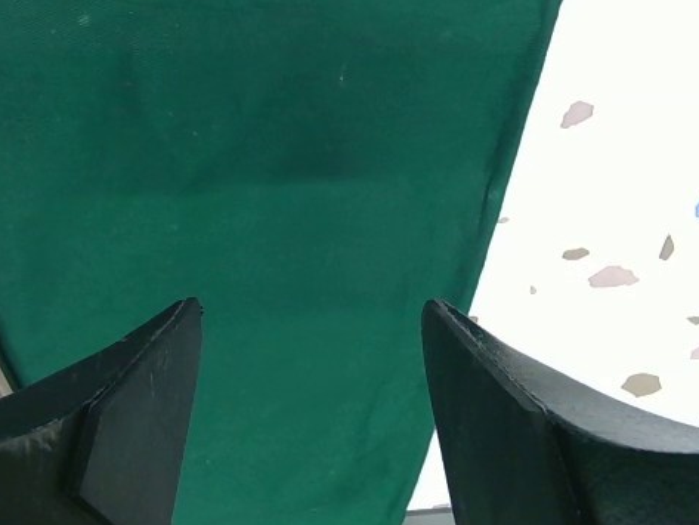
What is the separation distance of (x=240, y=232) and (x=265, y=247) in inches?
0.41

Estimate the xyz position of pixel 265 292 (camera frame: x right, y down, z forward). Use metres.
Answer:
(-0.031, 0.011, 0.214)

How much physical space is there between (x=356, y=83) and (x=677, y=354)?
0.647ft

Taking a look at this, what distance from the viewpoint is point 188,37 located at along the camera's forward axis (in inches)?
6.15

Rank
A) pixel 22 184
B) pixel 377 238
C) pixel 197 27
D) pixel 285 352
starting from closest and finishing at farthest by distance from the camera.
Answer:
1. pixel 197 27
2. pixel 22 184
3. pixel 377 238
4. pixel 285 352

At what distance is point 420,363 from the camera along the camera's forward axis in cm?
24.7

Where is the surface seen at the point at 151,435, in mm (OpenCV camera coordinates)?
(-36, 31, 103)

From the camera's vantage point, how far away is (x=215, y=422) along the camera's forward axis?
255mm

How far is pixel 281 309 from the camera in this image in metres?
0.220

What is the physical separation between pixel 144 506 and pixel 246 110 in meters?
0.113

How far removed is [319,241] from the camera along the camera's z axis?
0.666 ft

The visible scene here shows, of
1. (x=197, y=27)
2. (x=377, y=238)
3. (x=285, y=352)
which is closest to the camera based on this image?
(x=197, y=27)

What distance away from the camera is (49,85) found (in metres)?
0.158

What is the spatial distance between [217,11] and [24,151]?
0.242 feet

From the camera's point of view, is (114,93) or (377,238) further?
(377,238)

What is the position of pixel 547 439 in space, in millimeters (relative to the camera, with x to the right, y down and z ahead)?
(24, 21, 71)

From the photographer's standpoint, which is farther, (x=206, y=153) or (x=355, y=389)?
(x=355, y=389)

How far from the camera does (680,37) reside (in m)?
0.178

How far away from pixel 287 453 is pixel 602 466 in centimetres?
23.3

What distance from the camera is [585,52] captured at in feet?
0.580

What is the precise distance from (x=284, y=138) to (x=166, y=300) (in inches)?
3.07

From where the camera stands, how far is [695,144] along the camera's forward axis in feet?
0.662

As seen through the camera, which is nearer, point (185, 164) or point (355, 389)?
point (185, 164)
